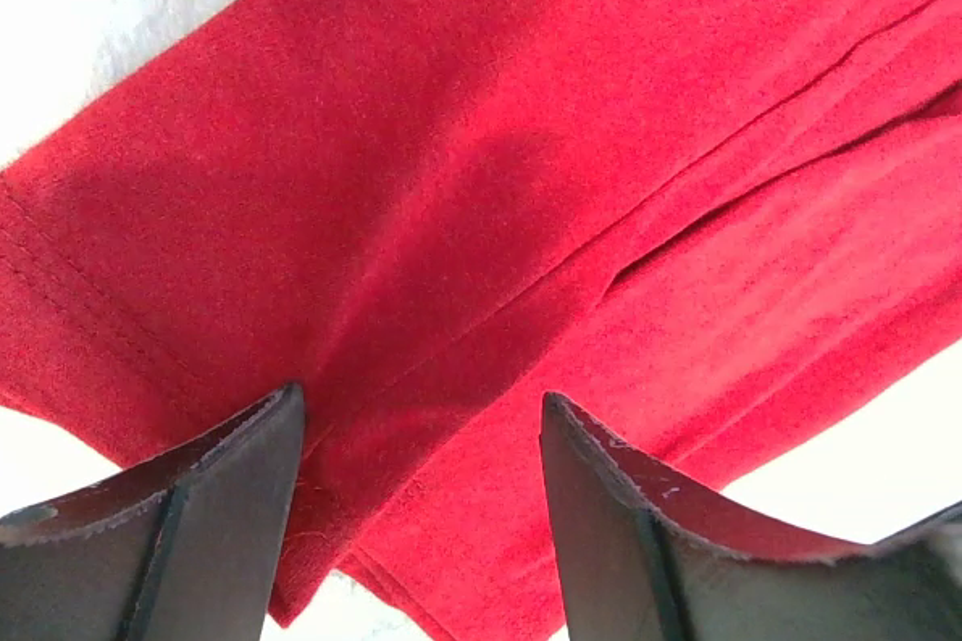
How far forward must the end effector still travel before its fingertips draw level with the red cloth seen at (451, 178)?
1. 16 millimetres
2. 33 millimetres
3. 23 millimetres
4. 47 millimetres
2
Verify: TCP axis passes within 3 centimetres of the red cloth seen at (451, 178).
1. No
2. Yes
1
